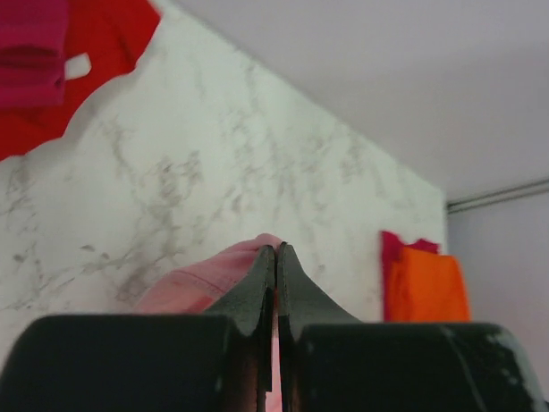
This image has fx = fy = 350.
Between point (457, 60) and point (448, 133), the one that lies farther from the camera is point (448, 133).
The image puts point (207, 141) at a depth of 52 cm.
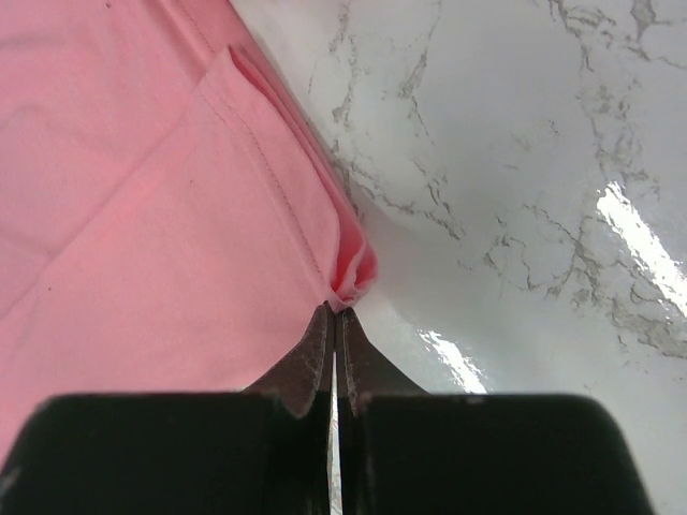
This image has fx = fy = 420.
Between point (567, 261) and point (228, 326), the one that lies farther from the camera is point (228, 326).
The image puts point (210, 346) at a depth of 21 cm.
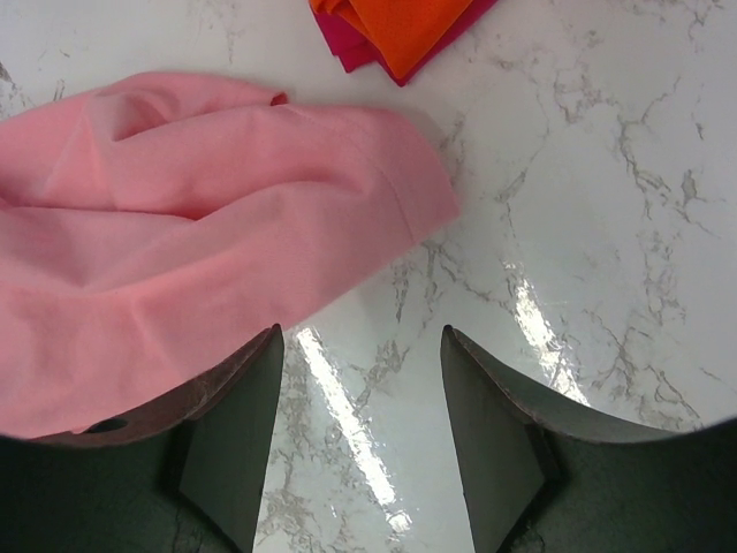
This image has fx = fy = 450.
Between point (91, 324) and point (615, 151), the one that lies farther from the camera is point (91, 324).
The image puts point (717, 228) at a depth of 17 cm.
